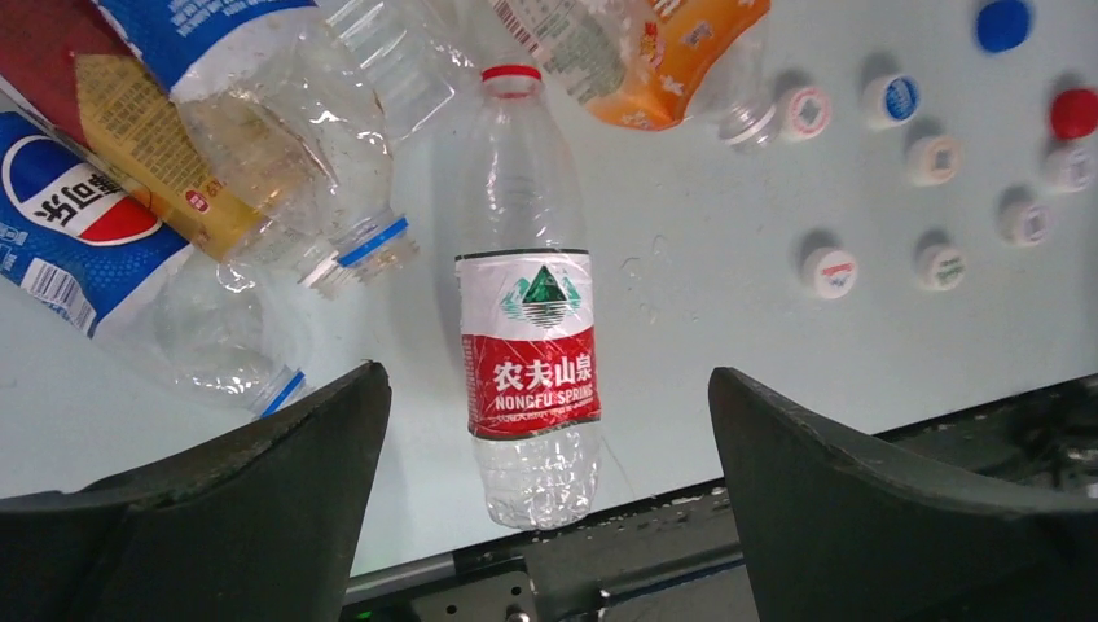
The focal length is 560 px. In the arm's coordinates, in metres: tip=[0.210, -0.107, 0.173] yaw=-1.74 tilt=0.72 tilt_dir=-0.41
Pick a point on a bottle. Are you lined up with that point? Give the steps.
Bottle: pixel (523, 262)
Where the gripper would land if lowered straight down: (500, 312)
Offset right in the image ~ 0.011 m
Offset up in the image ~ 0.021 m
Image right, in the arm's axes = (cos(yaw), sin(yaw)) = (cos(-1.74), sin(-1.74)) = (-0.168, -0.986)
Image up, in the arm's axes = (-sin(yaw), cos(yaw)) = (0.986, -0.168)
Move = offset right * image right + offset up * image up = 0.011 * (-0.168, -0.986) + 0.021 * (0.986, -0.168) = (0.019, -0.014) m
Goal = tip + move = (0.210, -0.107) + (0.019, -0.014) = (0.229, -0.121) m
Distance to move = sqrt(0.019**2 + (-0.014)**2) = 0.024 m
Lined up (within 0.02 m)? 0.024 >= 0.02, so no
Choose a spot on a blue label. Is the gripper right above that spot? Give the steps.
Blue label: pixel (170, 29)
Where the gripper would land if lowered straight down: (500, 312)
Offset right in the image ~ -0.103 m
Offset up in the image ~ 0.098 m
Image right, in the arm's axes = (cos(yaw), sin(yaw)) = (cos(-1.74), sin(-1.74)) = (-0.168, -0.986)
Image up, in the arm's axes = (-sin(yaw), cos(yaw)) = (0.986, -0.168)
Move = offset right * image right + offset up * image up = -0.103 * (-0.168, -0.986) + 0.098 * (0.986, -0.168) = (0.114, 0.085) m
Goal = tip + move = (0.210, -0.107) + (0.114, 0.085) = (0.324, -0.022) m
Distance to move = sqrt(0.114**2 + 0.085**2) = 0.142 m
Lined up (within 0.02 m)? 0.142 >= 0.02, so no
